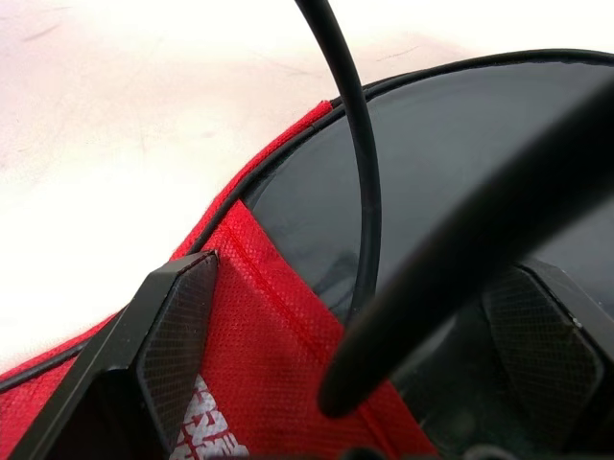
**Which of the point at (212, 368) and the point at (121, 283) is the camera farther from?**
the point at (121, 283)

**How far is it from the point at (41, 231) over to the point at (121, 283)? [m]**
approximately 0.035 m

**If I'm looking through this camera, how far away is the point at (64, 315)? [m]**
approximately 0.105 m

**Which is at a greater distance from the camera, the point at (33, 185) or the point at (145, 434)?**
the point at (33, 185)

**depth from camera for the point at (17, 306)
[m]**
approximately 0.106 m

